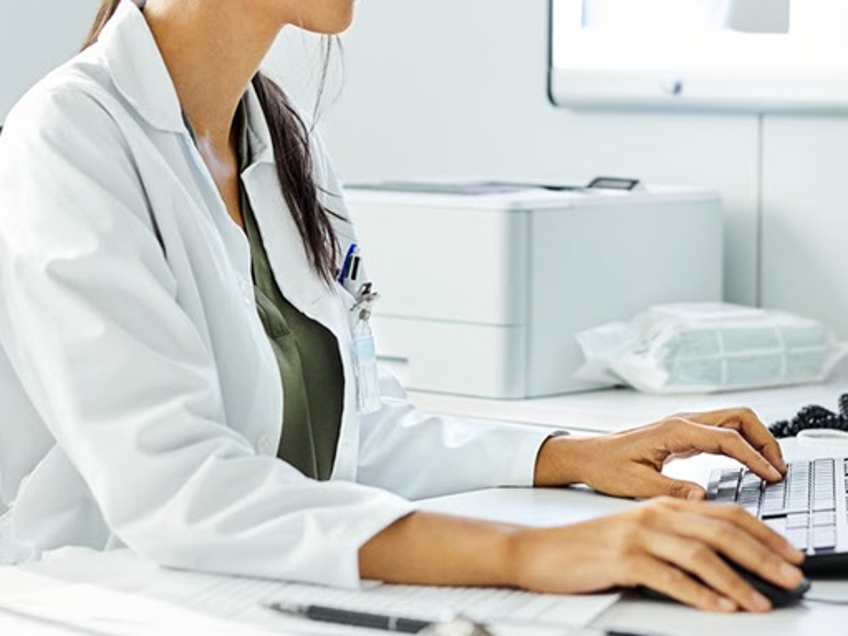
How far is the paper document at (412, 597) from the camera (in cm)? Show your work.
Endpoints: (148, 588), (603, 615)
Physical size ~ 27.6 cm
Size in the image = sqrt((603 - 148)**2 + (615 - 588)**2) = 456 px
Focal length ~ 1980 px
Distance = focal length * physical size / size in the image = 1980 * 27.6 / 456 = 119.8 cm
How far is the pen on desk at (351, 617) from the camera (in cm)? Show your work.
Endpoints: (270, 607), (428, 628)
Physical size ~ 9.4 cm
Size in the image = sqrt((428 - 270)**2 + (628 - 607)**2) = 159 px
Distance = focal length * physical size / size in the image = 1980 * 9.4 / 159 = 117.1 cm
